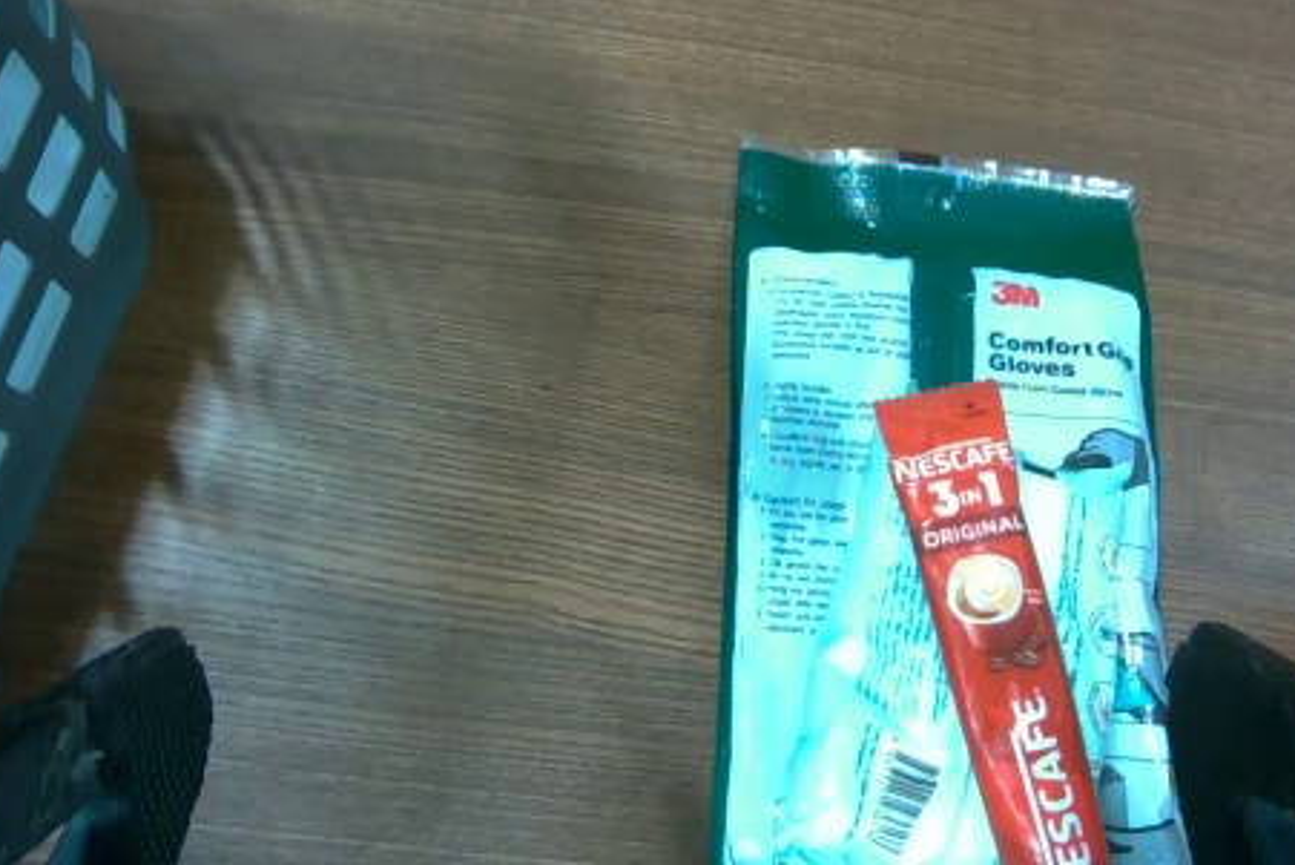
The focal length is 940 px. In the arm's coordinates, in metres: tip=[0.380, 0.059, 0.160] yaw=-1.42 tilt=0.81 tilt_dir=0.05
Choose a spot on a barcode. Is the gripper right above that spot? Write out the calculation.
Barcode: pixel (911, 777)
Spot straight below the gripper: (630, 686)
Error right in the image ≈ 0.067 m
Error up in the image ≈ -0.020 m
Image right, in the arm's axes = (cos(yaw), sin(yaw)) = (cos(-1.42), sin(-1.42)) = (0.150, -0.989)
Image up, in the arm's axes = (-sin(yaw), cos(yaw)) = (0.989, 0.150)
Move = error right × image right + error up × image up = 0.067 × (0.150, -0.989) + (-0.020) × (0.989, 0.150) = (-0.010, -0.069) m
Goal = tip + move = (0.380, 0.059) + (-0.010, -0.069) = (0.370, -0.010) m
Distance to move = √((-0.010)² + (-0.069)²) = 0.070 m
Lined up (within 0.02 m)? 0.070 ≥ 0.02, so no
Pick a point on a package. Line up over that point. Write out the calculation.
Package: pixel (937, 274)
Spot straight below the gripper: (630, 686)
Error right in the image ≈ 0.092 m
Error up in the image ≈ 0.122 m
Image right, in the arm's axes = (cos(yaw), sin(yaw)) = (cos(-1.42), sin(-1.42)) = (0.150, -0.989)
Image up, in the arm's axes = (-sin(yaw), cos(yaw)) = (0.989, 0.150)
Move = error right × image right + error up × image up = 0.092 × (0.150, -0.989) + 0.122 × (0.989, 0.150) = (0.134, -0.073) m
Goal = tip + move = (0.380, 0.059) + (0.134, -0.073) = (0.514, -0.014) m
Distance to move = √(0.134² + (-0.073)²) = 0.153 m
Lined up already (within 0.02 m)? 0.153 ≥ 0.02, so no
